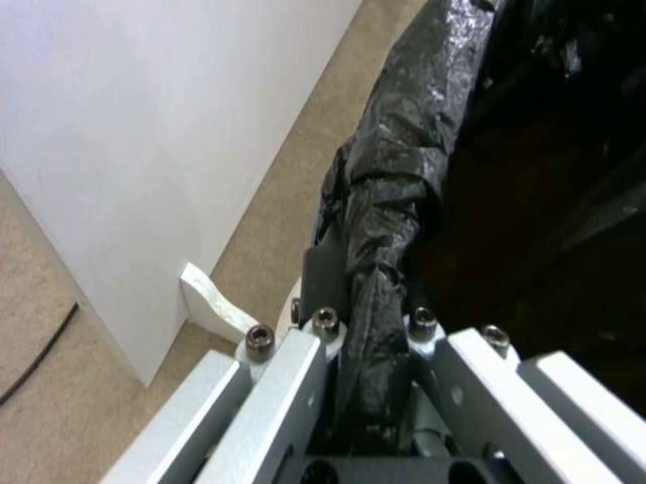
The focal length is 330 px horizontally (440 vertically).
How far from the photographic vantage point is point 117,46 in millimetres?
261

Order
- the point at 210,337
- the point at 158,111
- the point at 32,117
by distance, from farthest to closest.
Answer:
the point at 210,337 → the point at 158,111 → the point at 32,117

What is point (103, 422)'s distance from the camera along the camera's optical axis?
46.7 centimetres

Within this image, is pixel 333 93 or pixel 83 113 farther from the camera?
pixel 333 93

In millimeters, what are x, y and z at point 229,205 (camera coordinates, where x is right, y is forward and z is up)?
(-160, 562, 46)

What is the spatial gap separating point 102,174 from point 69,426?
13.32 inches

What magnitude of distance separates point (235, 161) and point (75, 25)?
31.2 centimetres

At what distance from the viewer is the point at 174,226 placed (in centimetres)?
41.9

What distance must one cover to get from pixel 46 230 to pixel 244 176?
36.3 cm

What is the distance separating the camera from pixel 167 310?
0.463 meters

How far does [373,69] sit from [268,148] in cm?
47.7

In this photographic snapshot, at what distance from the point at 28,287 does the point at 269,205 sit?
0.420 metres

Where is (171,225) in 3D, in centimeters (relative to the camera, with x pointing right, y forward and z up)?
(-19.0, 41.1, 1.5)

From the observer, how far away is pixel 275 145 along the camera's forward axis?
2.326ft

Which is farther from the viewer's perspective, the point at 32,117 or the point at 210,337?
the point at 210,337

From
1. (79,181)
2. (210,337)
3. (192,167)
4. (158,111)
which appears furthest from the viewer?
(210,337)

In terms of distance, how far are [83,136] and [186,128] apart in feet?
0.445

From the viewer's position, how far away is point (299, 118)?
2.716 ft

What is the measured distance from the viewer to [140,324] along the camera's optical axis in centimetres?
40.8

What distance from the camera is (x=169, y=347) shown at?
498mm

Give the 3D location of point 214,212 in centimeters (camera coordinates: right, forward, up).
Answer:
(-17.0, 51.9, 3.5)

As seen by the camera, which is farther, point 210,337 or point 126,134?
point 210,337

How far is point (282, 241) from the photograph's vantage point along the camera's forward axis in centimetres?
65.6
